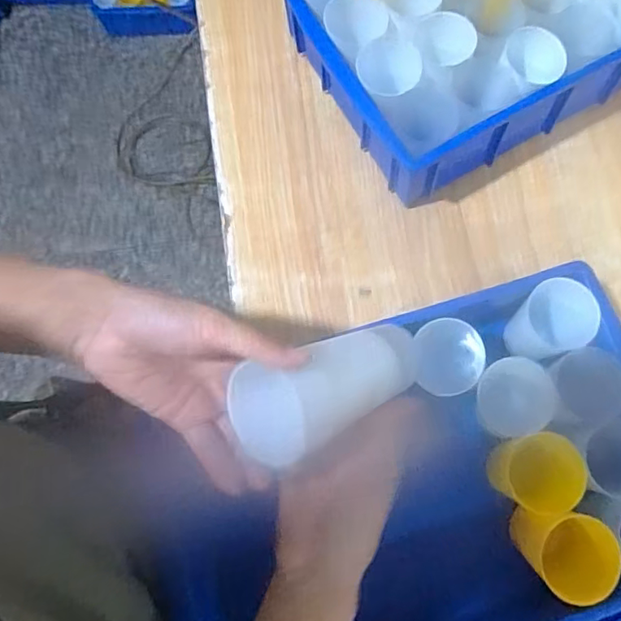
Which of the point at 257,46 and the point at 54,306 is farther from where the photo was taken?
the point at 257,46

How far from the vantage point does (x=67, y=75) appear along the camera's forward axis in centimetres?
150.0

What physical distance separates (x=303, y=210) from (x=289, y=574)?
385 mm

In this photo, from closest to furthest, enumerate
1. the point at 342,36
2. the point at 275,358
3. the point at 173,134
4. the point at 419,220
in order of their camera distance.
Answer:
the point at 275,358
the point at 342,36
the point at 419,220
the point at 173,134

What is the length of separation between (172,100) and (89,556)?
139.8 cm

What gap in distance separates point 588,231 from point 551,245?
0.147ft

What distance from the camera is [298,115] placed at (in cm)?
62.2

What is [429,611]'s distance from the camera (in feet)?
1.560

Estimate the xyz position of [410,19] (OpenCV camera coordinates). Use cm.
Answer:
(9.9, -28.3, 50.8)

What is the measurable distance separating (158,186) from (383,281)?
3.336ft

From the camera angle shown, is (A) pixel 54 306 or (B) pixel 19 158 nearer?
(A) pixel 54 306

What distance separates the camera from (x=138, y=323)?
1.033ft

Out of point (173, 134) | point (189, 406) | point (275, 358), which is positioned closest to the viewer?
point (275, 358)

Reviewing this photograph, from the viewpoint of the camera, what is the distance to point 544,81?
0.495 meters

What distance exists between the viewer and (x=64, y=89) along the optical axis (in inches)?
58.85

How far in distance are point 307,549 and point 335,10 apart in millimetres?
480

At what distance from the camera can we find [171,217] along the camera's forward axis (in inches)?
55.48

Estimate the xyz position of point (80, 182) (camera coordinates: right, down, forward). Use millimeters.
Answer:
(-562, -324, 1451)

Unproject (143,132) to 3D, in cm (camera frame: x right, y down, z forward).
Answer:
(-41.8, -46.0, 146.1)

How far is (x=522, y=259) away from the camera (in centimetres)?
55.6

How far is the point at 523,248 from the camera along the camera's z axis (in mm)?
558

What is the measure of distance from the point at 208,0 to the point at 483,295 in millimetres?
506

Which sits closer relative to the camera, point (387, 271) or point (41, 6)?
point (387, 271)
